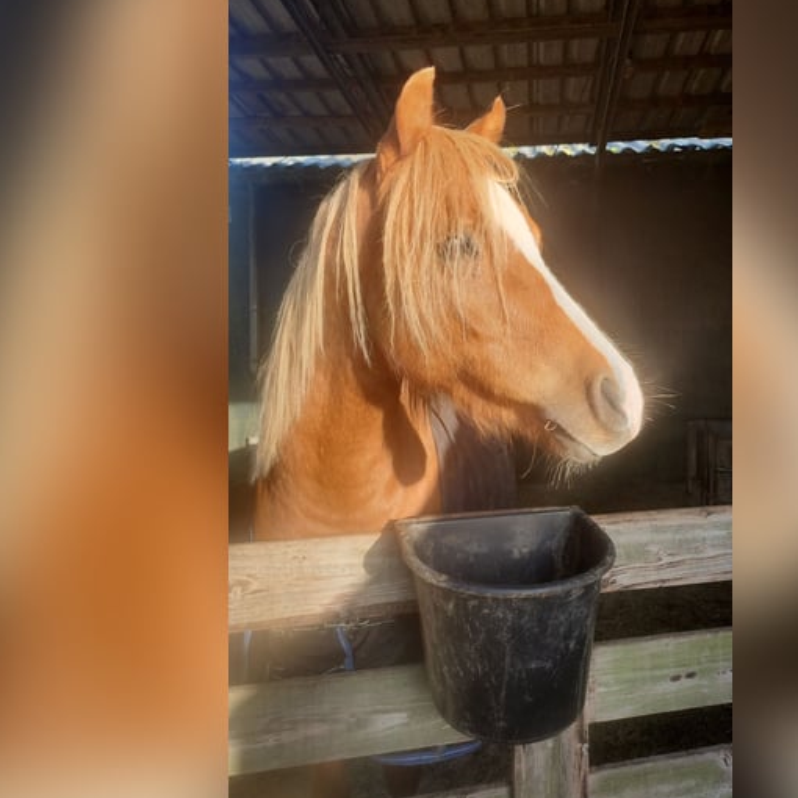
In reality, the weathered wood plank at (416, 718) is 142 mm wide.
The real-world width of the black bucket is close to 337 mm.
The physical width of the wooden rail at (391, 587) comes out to 142 mm.
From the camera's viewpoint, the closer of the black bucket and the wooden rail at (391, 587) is the black bucket.
